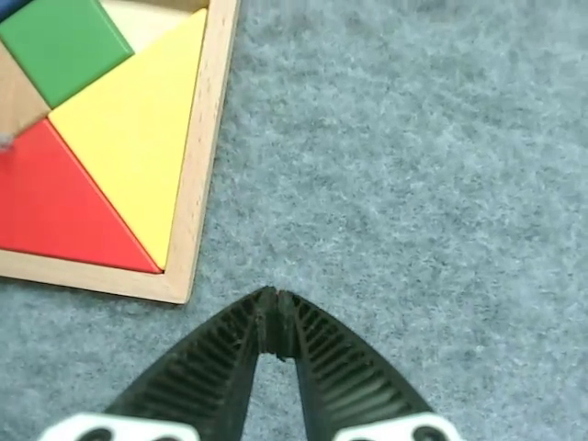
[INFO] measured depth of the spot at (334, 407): 8.3 cm.
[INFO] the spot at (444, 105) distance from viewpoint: 16.5 cm.
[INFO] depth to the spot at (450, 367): 16.9 cm.
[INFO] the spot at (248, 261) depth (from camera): 16.3 cm.
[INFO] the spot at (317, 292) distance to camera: 16.5 cm.
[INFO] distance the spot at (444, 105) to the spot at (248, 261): 9.9 cm.
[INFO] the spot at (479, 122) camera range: 16.6 cm.
